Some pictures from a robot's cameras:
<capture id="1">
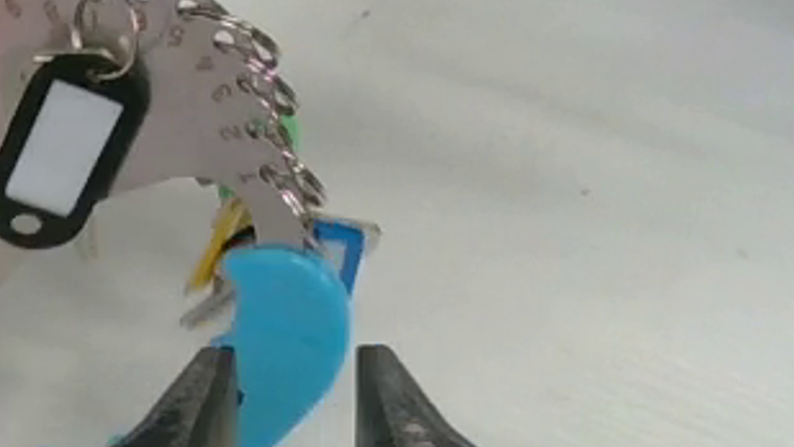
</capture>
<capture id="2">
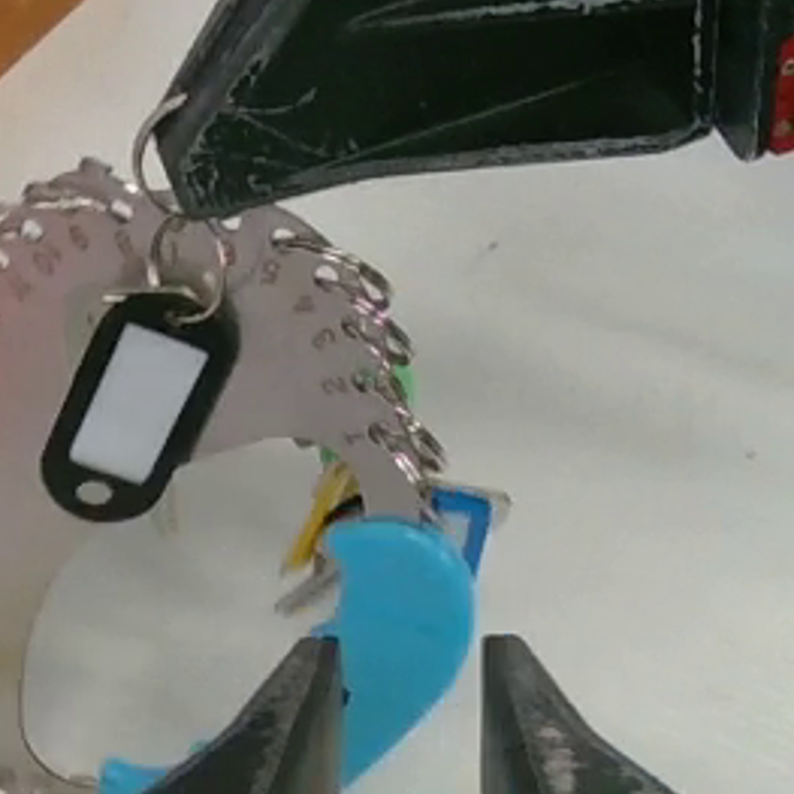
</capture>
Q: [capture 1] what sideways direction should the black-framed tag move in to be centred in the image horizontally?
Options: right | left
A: right
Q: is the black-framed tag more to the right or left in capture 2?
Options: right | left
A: left
